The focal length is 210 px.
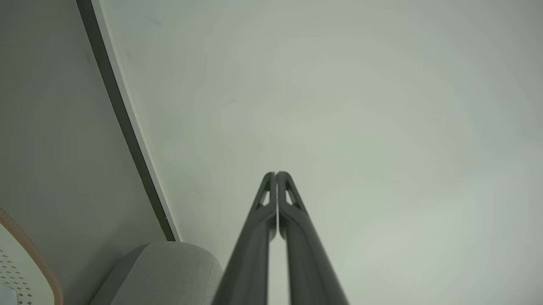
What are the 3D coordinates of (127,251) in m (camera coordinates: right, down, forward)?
(-0.488, 0.308, 0.687)

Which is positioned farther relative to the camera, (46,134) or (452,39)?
(452,39)

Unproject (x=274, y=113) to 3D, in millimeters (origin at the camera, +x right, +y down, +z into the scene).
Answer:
(9, -145, 633)

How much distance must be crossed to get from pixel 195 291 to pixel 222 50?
65.8cm

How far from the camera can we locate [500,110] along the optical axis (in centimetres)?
61.5

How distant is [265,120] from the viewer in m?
0.644

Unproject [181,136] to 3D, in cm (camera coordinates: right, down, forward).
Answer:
(-29.2, -8.1, 67.5)

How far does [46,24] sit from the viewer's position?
16.32 inches

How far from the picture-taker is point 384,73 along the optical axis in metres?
0.571

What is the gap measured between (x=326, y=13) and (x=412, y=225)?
86.8 centimetres

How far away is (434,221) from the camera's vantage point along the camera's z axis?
0.848 meters

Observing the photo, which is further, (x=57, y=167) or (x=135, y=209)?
(x=135, y=209)

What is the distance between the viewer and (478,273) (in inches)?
40.73

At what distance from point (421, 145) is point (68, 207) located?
102.9cm

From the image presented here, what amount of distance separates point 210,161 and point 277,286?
71.7cm

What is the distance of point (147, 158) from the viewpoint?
71.2 cm

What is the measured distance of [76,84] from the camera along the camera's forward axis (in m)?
0.500

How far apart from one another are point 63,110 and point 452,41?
997mm

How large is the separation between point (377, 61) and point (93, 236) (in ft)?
3.009

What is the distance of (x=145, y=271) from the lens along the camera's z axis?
0.592m

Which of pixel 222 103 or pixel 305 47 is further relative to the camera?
pixel 222 103

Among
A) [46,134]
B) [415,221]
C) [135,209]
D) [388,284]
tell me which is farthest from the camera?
[388,284]

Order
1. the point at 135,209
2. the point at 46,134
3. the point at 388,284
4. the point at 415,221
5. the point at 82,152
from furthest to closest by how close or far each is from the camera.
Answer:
the point at 388,284, the point at 415,221, the point at 135,209, the point at 82,152, the point at 46,134
